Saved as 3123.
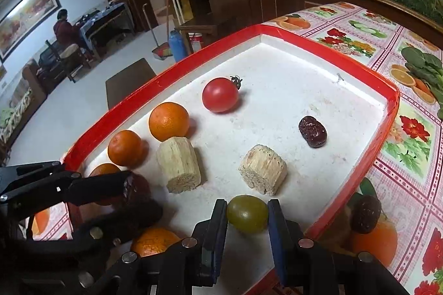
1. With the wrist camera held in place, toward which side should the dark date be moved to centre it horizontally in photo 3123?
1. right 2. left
2. left
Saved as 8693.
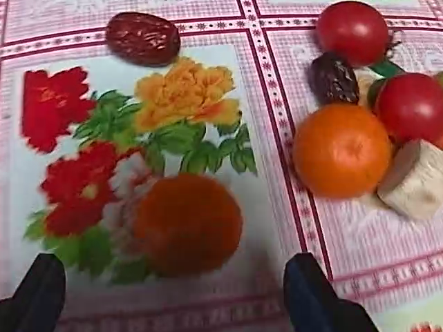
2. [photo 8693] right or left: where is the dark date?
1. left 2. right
1. left
